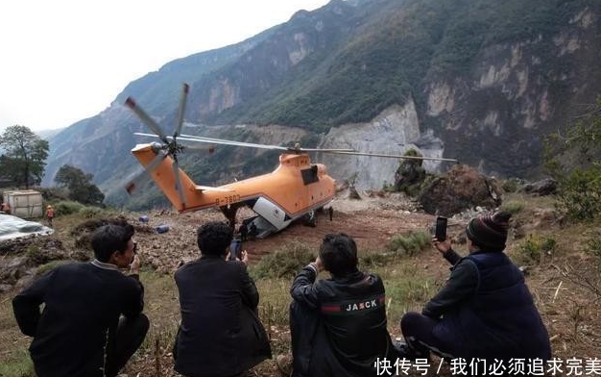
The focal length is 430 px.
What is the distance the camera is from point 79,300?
2997mm

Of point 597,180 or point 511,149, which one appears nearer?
point 597,180

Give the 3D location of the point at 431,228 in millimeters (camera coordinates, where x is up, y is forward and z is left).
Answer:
(-1193, 12883, -3927)

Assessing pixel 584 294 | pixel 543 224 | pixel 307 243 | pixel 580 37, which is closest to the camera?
pixel 584 294

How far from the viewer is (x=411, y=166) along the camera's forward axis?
967 inches

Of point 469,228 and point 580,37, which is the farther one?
point 580,37

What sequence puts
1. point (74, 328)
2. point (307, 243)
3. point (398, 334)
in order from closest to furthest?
point (74, 328), point (398, 334), point (307, 243)

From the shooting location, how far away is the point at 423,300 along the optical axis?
20.0ft

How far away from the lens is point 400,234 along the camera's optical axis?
13136mm

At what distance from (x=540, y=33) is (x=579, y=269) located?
8611 centimetres

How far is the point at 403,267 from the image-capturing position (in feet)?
29.5

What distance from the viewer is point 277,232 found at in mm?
13925

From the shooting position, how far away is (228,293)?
334cm

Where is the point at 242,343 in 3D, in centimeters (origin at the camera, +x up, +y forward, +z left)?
(-120, 334, 45)

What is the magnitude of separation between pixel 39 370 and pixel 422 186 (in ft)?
66.0

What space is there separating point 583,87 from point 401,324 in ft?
266

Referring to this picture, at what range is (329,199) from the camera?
55.7ft

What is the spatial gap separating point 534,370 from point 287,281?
223 inches

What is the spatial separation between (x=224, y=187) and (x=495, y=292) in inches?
388

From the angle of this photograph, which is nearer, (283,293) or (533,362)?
(533,362)

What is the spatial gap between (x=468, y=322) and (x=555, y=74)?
8507cm

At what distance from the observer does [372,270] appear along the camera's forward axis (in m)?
9.23

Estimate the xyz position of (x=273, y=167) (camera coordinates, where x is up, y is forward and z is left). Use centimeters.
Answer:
(366, 7607, 484)
